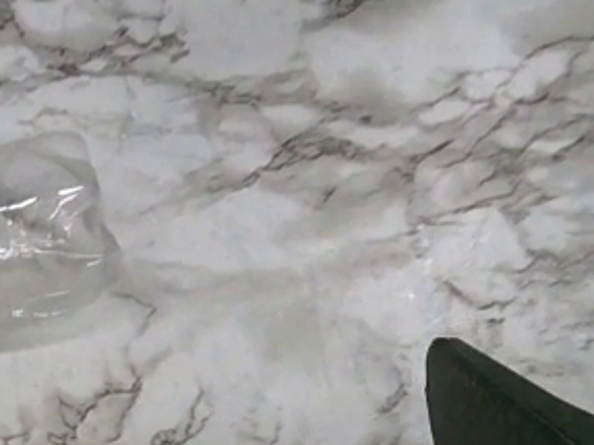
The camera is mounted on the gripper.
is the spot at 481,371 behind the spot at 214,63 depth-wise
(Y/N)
N
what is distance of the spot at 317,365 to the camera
31.2 cm
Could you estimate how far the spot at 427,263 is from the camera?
33.3 cm
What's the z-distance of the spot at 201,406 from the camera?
29.8 cm
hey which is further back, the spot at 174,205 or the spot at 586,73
the spot at 586,73
